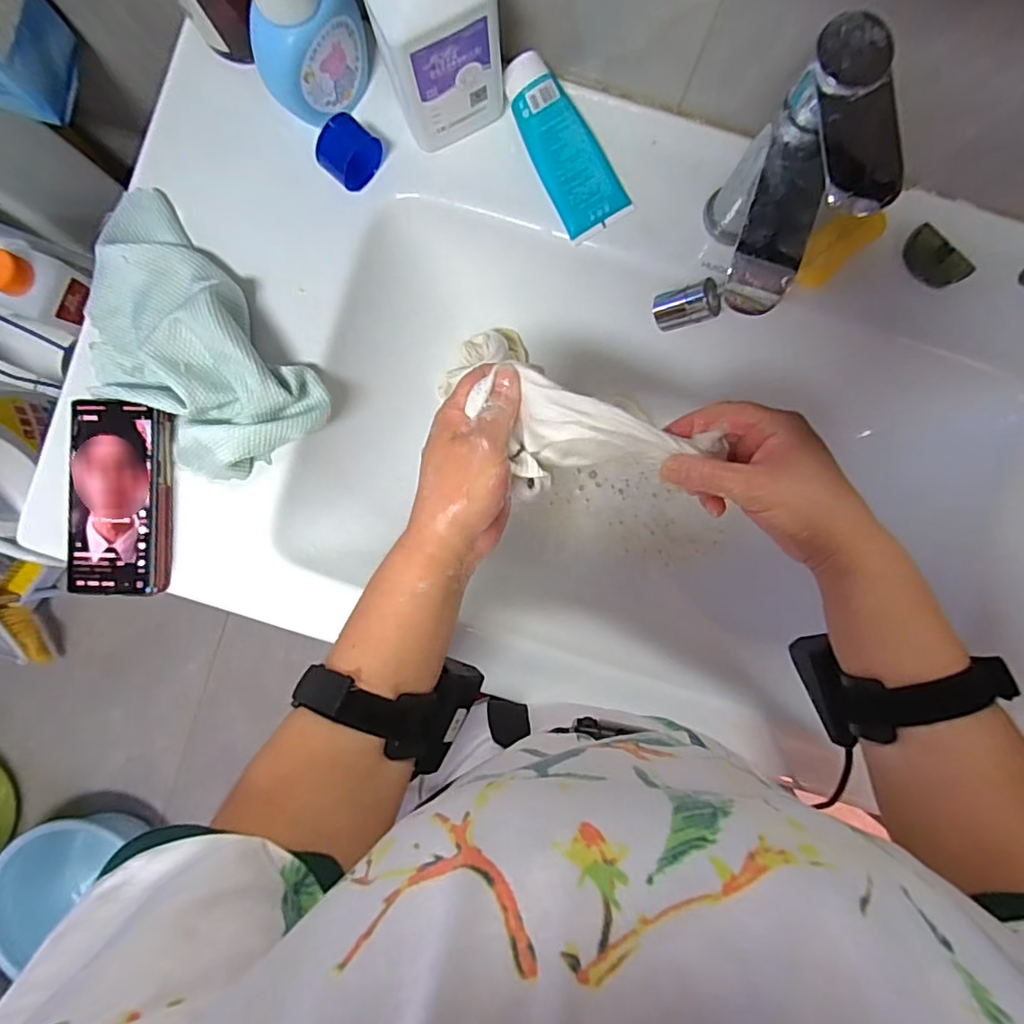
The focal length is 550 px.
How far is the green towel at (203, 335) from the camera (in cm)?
44.7
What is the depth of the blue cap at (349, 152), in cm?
45.6
